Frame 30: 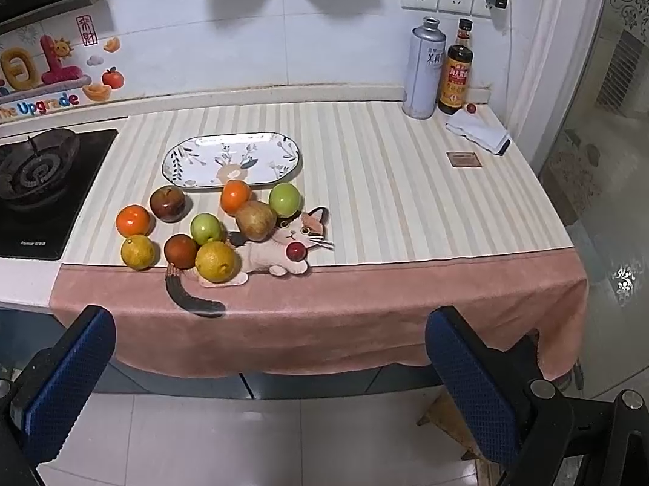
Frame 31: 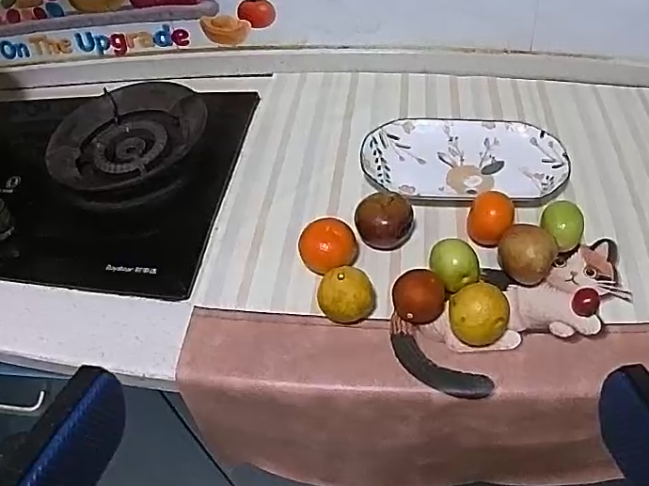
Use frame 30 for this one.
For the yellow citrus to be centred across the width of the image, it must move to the right.
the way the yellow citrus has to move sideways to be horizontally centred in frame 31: left.
